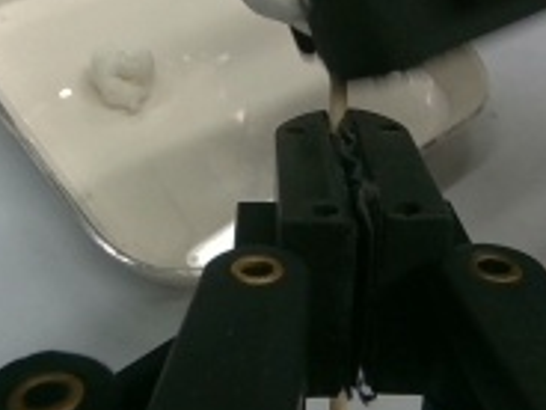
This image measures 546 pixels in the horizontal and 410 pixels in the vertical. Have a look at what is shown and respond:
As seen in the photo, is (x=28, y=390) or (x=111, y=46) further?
(x=111, y=46)

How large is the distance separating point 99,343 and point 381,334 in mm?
106

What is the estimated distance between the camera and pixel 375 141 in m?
0.096

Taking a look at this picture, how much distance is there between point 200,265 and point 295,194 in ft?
0.341

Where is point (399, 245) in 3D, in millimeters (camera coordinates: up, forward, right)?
(-5, 78, 15)

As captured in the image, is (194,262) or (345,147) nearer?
(345,147)

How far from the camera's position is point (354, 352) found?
8.4 centimetres

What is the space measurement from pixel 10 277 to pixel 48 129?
52 millimetres

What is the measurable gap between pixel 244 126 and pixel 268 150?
0.041 feet

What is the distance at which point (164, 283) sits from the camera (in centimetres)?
17.1

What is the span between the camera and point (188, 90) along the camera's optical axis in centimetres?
22.2

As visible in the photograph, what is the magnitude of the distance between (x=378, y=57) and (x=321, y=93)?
0.509 ft

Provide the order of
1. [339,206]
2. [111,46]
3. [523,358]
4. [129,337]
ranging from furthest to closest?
1. [111,46]
2. [129,337]
3. [339,206]
4. [523,358]

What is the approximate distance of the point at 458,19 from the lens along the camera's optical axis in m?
0.076

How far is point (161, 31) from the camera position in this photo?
0.237 metres

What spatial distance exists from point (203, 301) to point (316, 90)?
172 mm

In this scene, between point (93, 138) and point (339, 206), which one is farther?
point (93, 138)

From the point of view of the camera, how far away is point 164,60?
22.8cm

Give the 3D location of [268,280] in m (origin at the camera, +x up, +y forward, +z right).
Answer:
(-0.008, 0.072, 0.000)

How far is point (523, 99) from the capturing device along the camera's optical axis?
248mm

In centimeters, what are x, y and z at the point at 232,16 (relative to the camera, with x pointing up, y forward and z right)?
(7.4, 24.8, -1.6)

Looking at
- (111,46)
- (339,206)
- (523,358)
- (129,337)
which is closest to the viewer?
(523,358)

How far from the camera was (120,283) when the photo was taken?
17.8 cm
